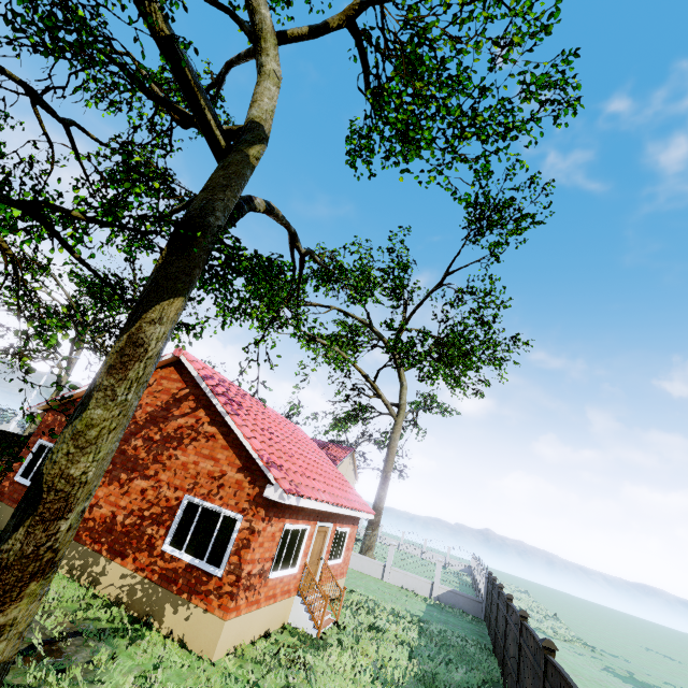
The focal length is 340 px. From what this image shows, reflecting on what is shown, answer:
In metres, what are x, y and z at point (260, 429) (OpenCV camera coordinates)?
(-2.82, 2.89, 11.65)

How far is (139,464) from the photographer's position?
10.6 meters

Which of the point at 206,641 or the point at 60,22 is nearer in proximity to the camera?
the point at 60,22

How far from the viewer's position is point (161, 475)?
1020 centimetres

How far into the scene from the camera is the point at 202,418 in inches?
423

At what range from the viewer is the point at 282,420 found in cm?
1681

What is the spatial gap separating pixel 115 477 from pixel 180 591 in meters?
4.18

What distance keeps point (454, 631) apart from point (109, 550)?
15317mm

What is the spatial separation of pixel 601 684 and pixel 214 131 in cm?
2497

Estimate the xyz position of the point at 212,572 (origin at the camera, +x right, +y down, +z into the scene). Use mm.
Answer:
(-3251, 5639, 8492)

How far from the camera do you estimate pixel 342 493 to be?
14.0 meters

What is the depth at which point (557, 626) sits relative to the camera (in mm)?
26344

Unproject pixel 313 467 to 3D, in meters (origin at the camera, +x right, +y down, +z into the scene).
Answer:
(-1.23, 4.93, 13.77)

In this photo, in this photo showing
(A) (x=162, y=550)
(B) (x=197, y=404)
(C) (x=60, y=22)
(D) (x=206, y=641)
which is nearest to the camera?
(C) (x=60, y=22)

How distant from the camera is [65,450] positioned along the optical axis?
15.7ft

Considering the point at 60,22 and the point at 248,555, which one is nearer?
the point at 60,22

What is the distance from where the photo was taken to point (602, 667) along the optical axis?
60.5 ft

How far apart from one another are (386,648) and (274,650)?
13.3ft

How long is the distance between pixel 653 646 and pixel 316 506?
44.4 metres

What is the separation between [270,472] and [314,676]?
195 inches

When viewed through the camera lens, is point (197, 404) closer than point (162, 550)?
No

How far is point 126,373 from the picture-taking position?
208 inches

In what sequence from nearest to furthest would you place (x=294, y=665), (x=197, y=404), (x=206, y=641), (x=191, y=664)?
(x=191, y=664), (x=206, y=641), (x=294, y=665), (x=197, y=404)
